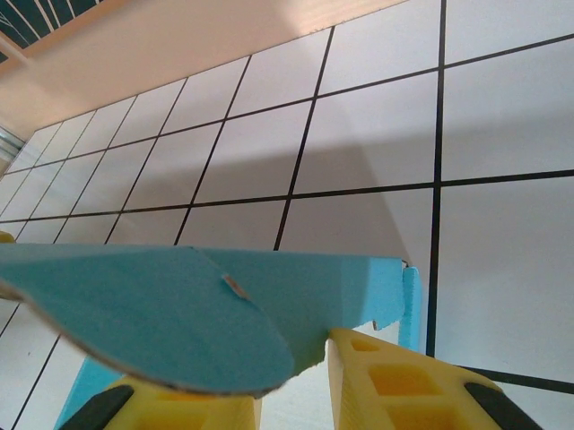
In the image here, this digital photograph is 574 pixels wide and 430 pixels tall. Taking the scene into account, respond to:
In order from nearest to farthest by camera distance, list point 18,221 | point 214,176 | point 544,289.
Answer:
point 544,289 < point 214,176 < point 18,221

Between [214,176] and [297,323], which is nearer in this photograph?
[297,323]

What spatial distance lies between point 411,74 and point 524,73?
73 mm

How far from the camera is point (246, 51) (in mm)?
393

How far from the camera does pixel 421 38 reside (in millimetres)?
275

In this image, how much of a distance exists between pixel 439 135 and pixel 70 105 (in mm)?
568

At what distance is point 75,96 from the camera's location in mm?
533

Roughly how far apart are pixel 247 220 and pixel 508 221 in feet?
0.546

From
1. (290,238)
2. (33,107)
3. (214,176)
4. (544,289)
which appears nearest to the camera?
(544,289)

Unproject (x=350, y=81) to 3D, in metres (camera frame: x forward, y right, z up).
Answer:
(0.289, 0.052, 0.112)

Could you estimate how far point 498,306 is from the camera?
0.522 feet

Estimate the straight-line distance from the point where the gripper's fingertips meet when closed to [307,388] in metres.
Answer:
0.104

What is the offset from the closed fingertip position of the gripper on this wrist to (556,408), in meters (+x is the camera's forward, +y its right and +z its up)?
(0.040, 0.100, -0.038)

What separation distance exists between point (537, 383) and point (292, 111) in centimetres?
24.8

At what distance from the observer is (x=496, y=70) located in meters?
0.225

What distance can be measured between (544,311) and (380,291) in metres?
0.080

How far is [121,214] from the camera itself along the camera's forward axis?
1.174 ft

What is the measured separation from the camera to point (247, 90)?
360 millimetres

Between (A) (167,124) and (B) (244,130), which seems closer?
(B) (244,130)

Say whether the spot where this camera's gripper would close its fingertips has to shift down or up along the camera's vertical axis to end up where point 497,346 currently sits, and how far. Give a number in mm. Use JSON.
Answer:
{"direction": "down", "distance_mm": 21}

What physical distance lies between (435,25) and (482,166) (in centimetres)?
14.3

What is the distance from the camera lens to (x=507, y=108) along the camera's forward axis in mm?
207

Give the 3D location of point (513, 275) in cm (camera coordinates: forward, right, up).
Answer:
(16.2, 10.5, -2.6)

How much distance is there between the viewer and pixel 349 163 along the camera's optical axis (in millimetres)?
245

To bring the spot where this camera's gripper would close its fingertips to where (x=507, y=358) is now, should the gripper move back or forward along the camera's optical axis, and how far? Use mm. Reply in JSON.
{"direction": "forward", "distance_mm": 55}

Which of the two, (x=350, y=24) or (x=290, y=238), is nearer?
(x=290, y=238)

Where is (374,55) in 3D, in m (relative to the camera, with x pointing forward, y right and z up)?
(0.291, 0.073, 0.135)
